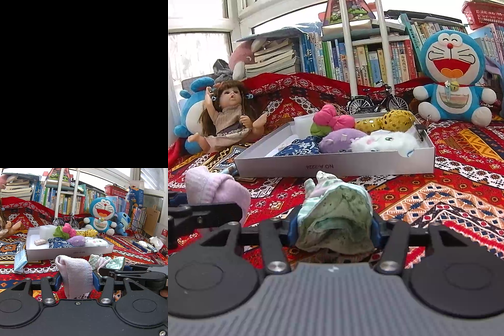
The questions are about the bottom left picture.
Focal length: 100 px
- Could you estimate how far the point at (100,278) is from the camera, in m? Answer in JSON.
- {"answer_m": 0.108}
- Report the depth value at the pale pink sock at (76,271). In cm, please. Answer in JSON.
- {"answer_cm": 12.0}
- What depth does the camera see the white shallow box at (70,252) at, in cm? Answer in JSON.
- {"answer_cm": 27.4}
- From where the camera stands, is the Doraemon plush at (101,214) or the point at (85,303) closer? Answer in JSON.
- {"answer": "point at (85,303)"}
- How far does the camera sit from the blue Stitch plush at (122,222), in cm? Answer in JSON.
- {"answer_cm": 67.3}
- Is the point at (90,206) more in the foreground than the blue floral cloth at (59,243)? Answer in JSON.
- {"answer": false}
